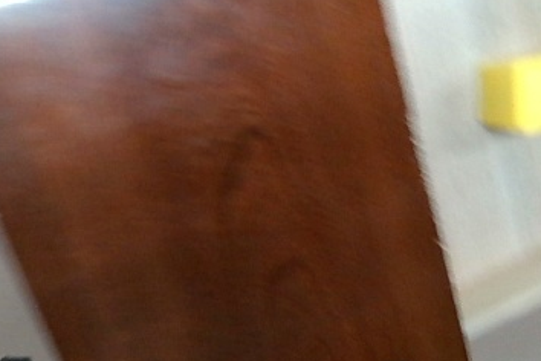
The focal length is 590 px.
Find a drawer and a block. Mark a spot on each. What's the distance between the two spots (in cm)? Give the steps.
Drawer: pixel (494, 8), depth ≈ 46.0 cm
Block: pixel (529, 95), depth ≈ 43.5 cm
Gap in the image plane ≈ 7.3 cm
Depth gap = 46.0 − 43.5 = 2.5 cm
Straight-line distance = √(gap in the image plane² + depth gap²) = √(7.3² + 2.5²) = 7.7 cm
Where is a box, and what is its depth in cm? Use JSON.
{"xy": [204, 190], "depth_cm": 35.4}
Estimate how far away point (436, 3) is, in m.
0.450
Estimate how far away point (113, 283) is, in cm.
35.8
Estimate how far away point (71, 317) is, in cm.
35.9
